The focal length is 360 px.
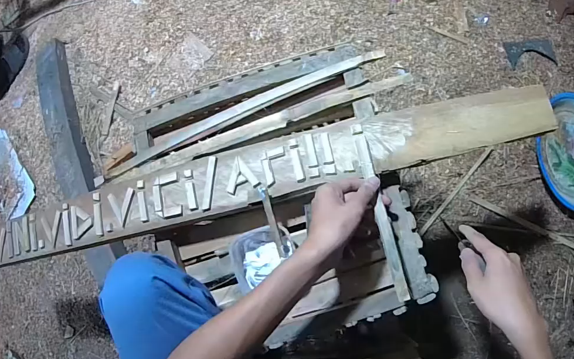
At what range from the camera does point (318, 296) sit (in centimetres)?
52.4

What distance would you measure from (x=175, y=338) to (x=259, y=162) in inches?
10.38

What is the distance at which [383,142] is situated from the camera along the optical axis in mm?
491

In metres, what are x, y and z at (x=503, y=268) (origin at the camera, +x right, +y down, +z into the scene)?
(0.233, 0.102, 0.338)

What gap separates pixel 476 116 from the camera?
469mm

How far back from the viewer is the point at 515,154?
2.879 feet

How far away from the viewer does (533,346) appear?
0.911 feet

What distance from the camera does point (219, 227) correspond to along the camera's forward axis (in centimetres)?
56.4

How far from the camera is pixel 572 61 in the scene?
2.998 feet

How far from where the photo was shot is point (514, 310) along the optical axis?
0.31m

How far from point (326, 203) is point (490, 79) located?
822 millimetres

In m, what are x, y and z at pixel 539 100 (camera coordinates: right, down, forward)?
(0.391, -0.128, 0.459)

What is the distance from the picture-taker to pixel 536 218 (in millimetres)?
855

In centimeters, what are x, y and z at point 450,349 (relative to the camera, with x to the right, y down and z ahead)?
(42.6, 48.3, 85.3)

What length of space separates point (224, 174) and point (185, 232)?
0.437ft

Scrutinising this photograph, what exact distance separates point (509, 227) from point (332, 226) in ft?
2.39

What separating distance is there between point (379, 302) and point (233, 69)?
30.34 inches

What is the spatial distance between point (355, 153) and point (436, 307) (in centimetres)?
64.9
